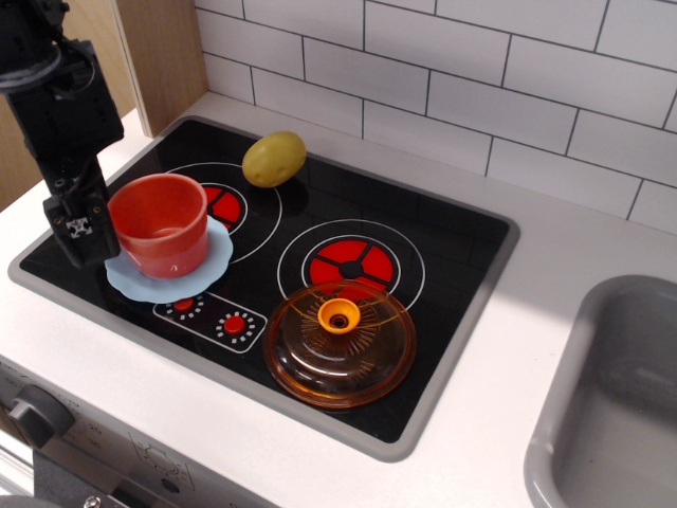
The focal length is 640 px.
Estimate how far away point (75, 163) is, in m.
0.329
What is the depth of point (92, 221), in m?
0.341
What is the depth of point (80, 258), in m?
0.361
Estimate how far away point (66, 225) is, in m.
0.336
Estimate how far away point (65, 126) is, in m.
0.331
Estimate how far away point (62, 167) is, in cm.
32.7
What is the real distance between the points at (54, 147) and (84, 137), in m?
0.016
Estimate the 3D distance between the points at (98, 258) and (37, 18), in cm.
13.2
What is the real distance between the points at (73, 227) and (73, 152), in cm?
3.9
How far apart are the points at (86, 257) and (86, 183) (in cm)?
6.3
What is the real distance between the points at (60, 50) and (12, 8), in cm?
3.9
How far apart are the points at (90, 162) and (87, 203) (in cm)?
7.5
